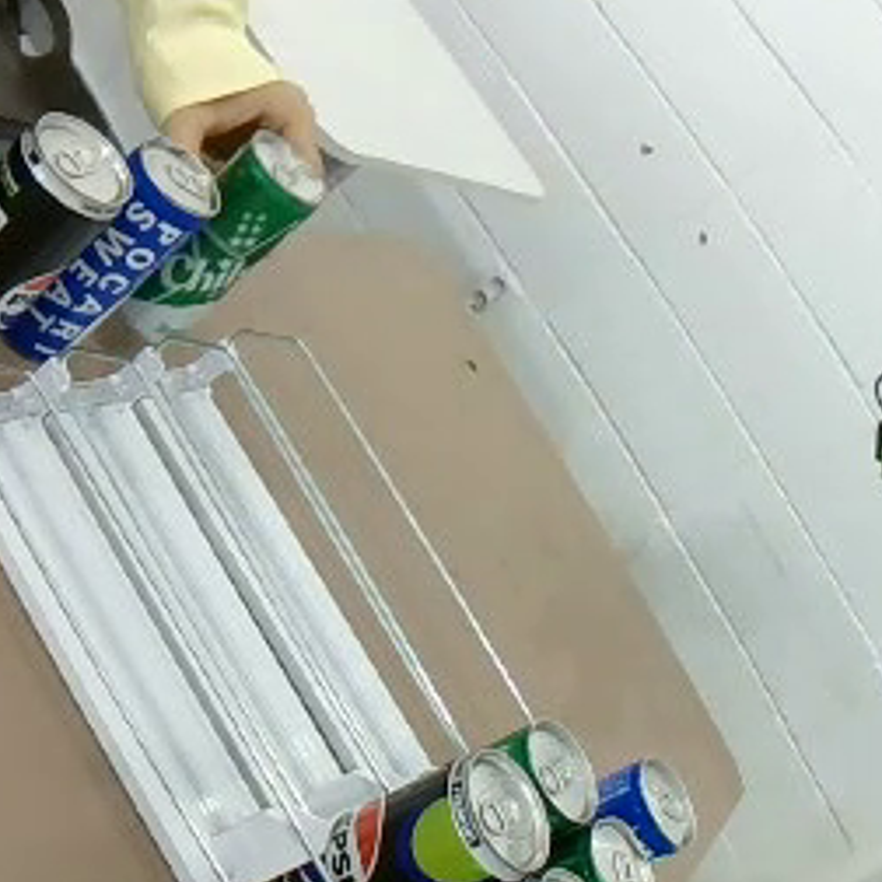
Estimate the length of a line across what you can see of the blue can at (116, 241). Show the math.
Actual size ≈ 13.2 cm
Edges: (13, 345), (198, 160)
Apparent size = sqrt((198 - 13)^2 + (345 - 160)^2) = 262 px
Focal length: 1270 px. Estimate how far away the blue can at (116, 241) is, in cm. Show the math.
Depth = focal length * actual size / apparent size = 1270 * 13.2 / 262 = 64.0 cm
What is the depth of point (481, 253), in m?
2.116
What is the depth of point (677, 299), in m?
1.934
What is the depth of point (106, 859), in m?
0.536
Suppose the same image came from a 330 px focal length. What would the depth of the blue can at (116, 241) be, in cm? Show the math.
Depth = focal length * actual size / apparent size = 330 * 13.2 / 262 = 16.6 cm
